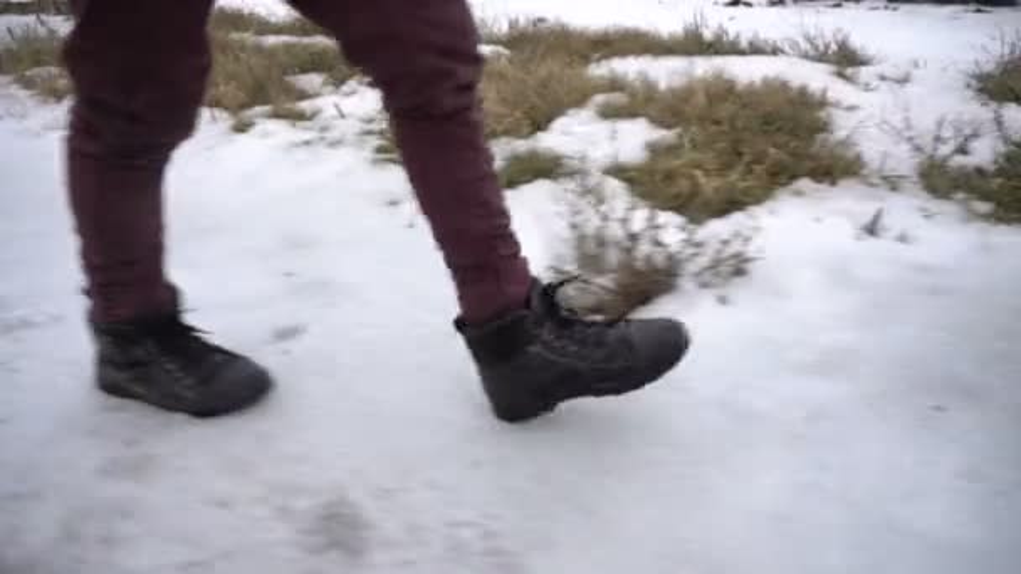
1. Please report the distance between the lens and the black hiking boot @ (566, 356). In metres, please.
1.40m
2. what depth is the dry grass tuft @ (729, 145) at
In metres, please.
2.34m
